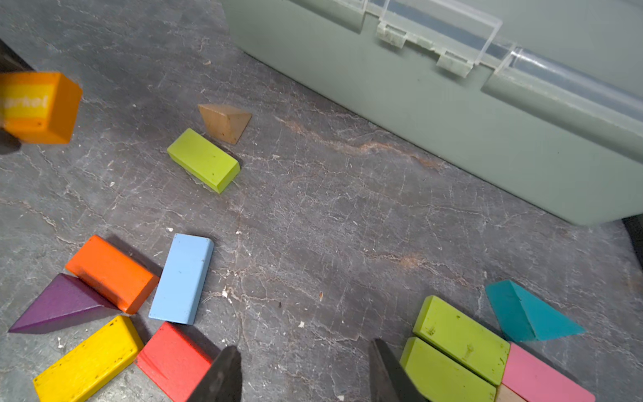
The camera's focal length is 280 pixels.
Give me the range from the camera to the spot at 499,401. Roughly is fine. 19 cm
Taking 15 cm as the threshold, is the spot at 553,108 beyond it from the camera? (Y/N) Y
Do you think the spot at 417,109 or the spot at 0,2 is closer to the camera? The spot at 417,109
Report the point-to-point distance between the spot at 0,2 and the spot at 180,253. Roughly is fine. 40 cm
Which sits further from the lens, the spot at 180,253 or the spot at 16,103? The spot at 180,253
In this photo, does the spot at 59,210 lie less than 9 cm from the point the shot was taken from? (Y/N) N
